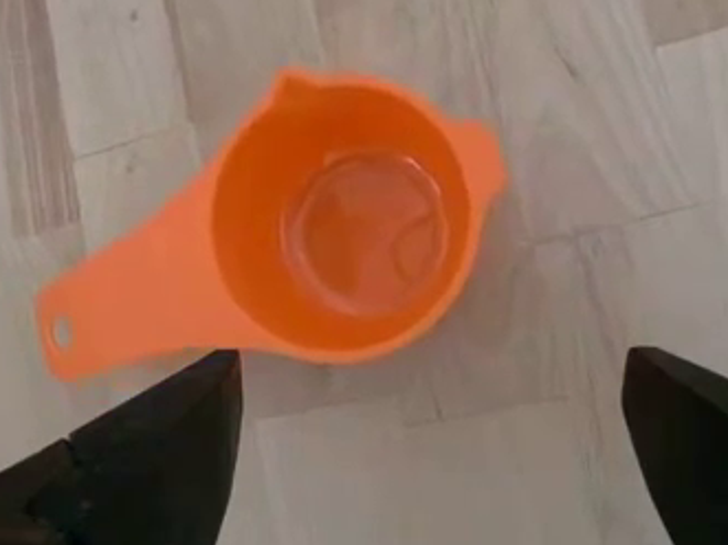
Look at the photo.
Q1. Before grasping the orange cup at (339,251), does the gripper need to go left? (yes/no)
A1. Yes.

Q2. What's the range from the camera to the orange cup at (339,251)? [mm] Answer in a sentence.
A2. Measured from the camera, the orange cup at (339,251) is 214 mm away.

